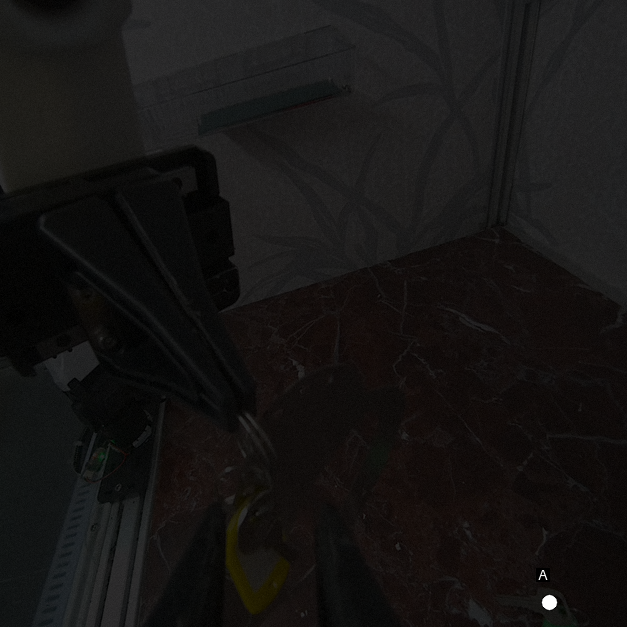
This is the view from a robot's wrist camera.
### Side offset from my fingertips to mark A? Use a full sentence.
Lining my fingers up with mark A takes a sideways move of 9.8 inches right.

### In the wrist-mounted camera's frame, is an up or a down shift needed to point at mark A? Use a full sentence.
Going by the hand-eye camera, the hand must shift toward mark A down.

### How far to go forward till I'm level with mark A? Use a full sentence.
To be level with mark A, the gripper must still advance 4.1 inches.

